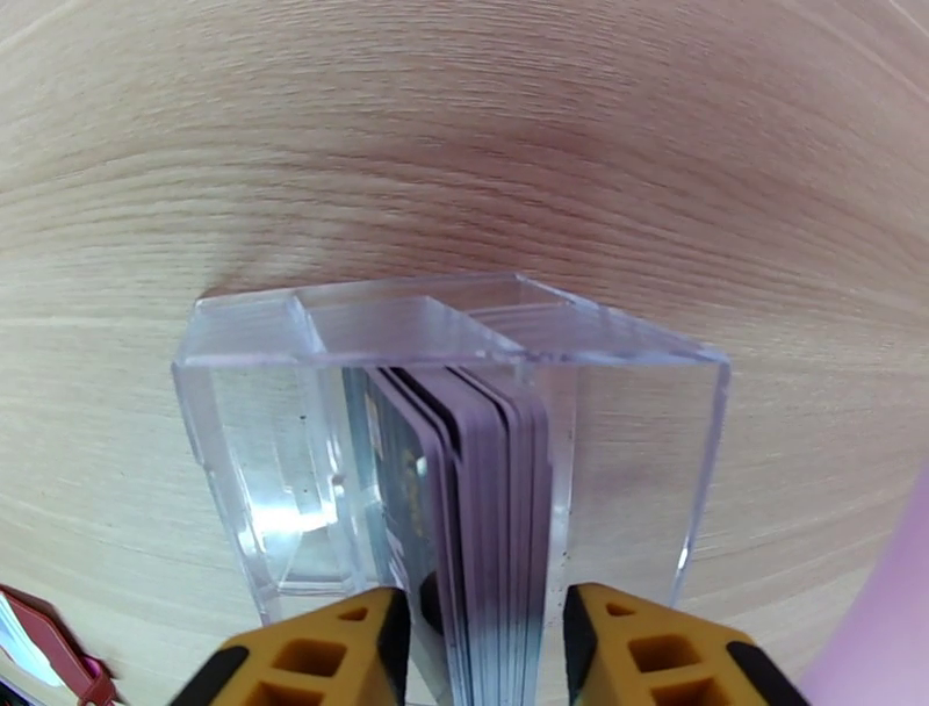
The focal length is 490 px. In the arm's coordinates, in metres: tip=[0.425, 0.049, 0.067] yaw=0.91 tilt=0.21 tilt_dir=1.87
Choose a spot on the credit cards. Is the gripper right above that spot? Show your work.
Credit cards: at (488, 499)
Spot straight below the gripper: (493, 607)
Offset right in the picture ≈ -0.002 m
Offset up in the picture ≈ 0.034 m
Picture right, in the arm's axes = (cos(yaw), sin(yaw)) = (cos(0.91), sin(0.91)) = (0.614, 0.790)
Picture up, in the arm's axes = (-sin(yaw), cos(yaw)) = (-0.790, 0.614)
Move = offset right × picture right + offset up × picture up = -0.002 × (0.614, 0.790) + 0.034 × (-0.790, 0.614) = (-0.028, 0.019) m
New position = tip + move = (0.425, 0.049) + (-0.028, 0.019) = (0.397, 0.068) m
Length of the move = √((-0.028)² + 0.019²) = 0.034 m
Lined up (within 0.02 m)? 0.034 ≥ 0.02, so no
